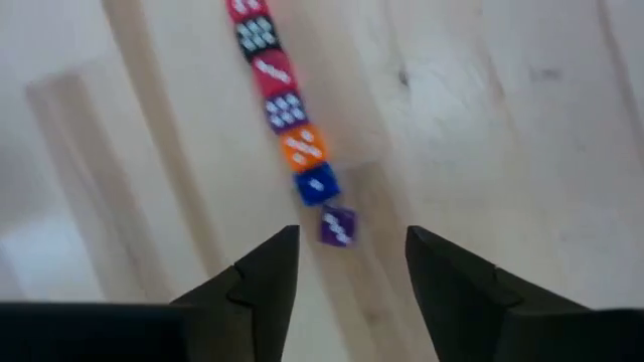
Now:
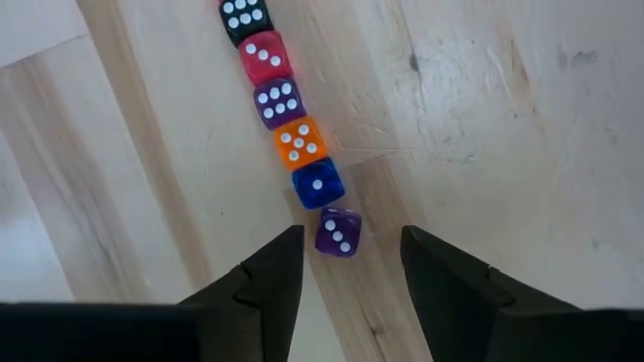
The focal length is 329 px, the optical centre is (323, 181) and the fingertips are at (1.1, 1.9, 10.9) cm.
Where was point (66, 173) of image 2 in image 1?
[95, 174]
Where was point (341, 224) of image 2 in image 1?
[339, 218]
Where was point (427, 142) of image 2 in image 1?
[415, 147]
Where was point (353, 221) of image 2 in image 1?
[350, 216]
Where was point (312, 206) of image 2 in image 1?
[313, 203]
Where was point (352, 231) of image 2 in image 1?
[349, 225]
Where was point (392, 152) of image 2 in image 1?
[385, 155]
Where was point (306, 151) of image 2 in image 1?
[309, 154]
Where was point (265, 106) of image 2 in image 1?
[273, 114]
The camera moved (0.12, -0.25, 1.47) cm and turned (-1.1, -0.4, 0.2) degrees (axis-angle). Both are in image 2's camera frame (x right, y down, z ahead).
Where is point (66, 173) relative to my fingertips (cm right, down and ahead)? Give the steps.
Match in image 1: (95, 174)
Lens distortion: small
Without the rotation = (95, 174) rotated by (1.1, 0.4, -0.2) degrees = (98, 169)
Disparity in x = 98 - 66 = 32 px
Pixels from centre = 98 - 323 = -225 px
Depth = (focal length * move right - pixels from centre * move ahead) / disparity = (329 * 0.12 - (-225) * 1.47) / 32 = (39.48 - (-330.75)) / 32 = 370.23 / 32 = 11.6 cm
Right of the camera = (x - centre x) * depth / focal length = (66 - 323) * 11.6 / 329 = -9.1 cm
Down from the camera = (y - centre y) * depth / focal length = (173 - 181) * 11.6 / 329 = -0.3 cm
From the fingertips = (right, down, depth) - fingertips = (-9.1, -0.3, 11.6) - (1.1, 1.9, 10.9) = (-10.2, -2.2, 0.7) cm
Between the fingers? no
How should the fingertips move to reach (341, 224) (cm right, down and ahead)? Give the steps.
Match in image 1: (339, 218)
Lens distortion: small, but the parallax is too slight for a reliable depth
Depth: about 10.5 cm
Right of the camera = (x - centre x) * depth / focal length = (341 - 323) * 10.5 / 329 = 0.6 cm
Down from the camera = (y - centre y) * depth / focal length = (224 - 181) * 10.5 / 329 = 1.4 cm
From the fingertips = (right, down, depth) - fingertips = (0.6, 1.4, 10.5) - (1.1, 1.9, 10.9) = (-0.5, -0.5, -0.4) cm
Between the fingers? yes
